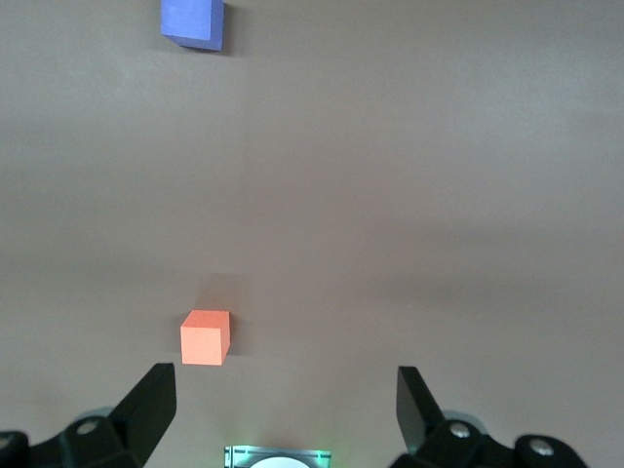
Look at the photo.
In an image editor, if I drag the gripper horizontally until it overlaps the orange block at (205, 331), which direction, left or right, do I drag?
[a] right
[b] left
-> b
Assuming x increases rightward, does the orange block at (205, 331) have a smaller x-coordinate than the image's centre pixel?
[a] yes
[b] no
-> a
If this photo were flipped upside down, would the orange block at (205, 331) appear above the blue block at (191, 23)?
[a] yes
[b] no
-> a
